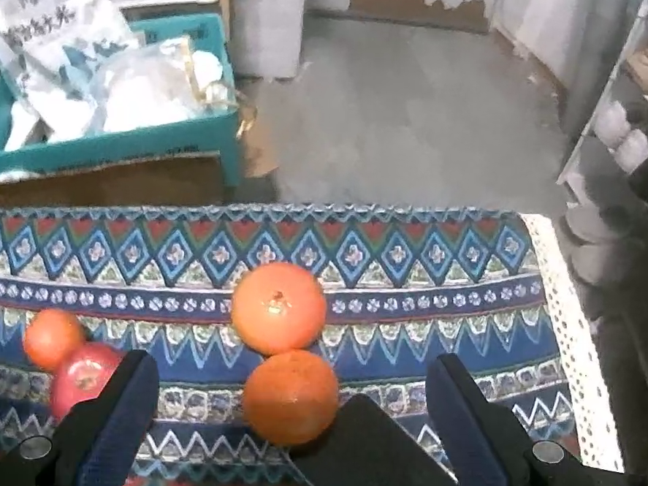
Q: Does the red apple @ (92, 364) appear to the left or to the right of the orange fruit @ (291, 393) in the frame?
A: left
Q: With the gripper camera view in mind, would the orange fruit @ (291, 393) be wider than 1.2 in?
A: yes
